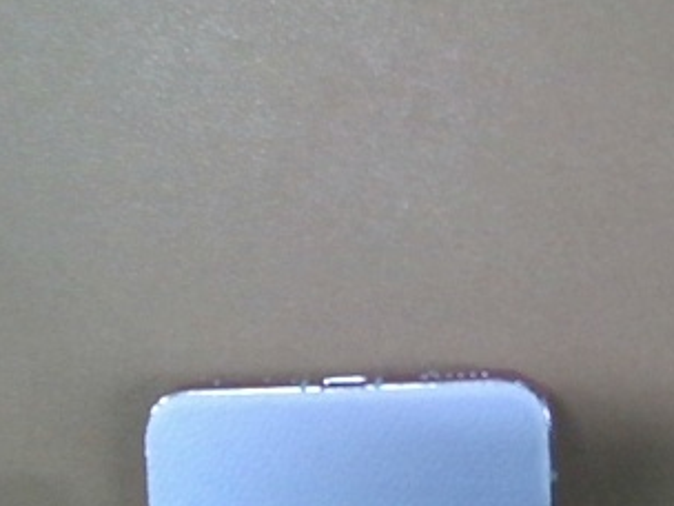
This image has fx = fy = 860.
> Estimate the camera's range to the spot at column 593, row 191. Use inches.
6.6 inches
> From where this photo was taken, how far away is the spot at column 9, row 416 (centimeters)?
18.3 centimeters
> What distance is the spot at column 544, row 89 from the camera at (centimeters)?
17.1 centimeters
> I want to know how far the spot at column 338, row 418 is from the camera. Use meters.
0.158 meters
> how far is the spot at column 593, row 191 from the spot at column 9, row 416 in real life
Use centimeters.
12.7 centimeters
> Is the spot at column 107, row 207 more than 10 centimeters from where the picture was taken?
yes
